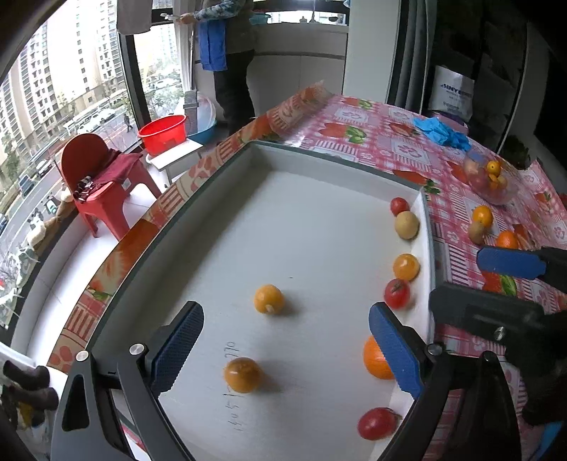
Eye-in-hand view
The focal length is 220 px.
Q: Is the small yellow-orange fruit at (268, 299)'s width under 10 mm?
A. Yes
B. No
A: B
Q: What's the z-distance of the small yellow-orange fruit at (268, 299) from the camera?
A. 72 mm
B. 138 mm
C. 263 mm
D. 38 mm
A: B
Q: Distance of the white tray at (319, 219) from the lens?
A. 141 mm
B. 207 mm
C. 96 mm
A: B
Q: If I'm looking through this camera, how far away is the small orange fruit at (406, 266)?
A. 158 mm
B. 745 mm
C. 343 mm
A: A
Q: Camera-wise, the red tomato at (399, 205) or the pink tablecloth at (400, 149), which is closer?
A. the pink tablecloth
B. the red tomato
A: B
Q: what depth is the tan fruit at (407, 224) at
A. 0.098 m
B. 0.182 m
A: B
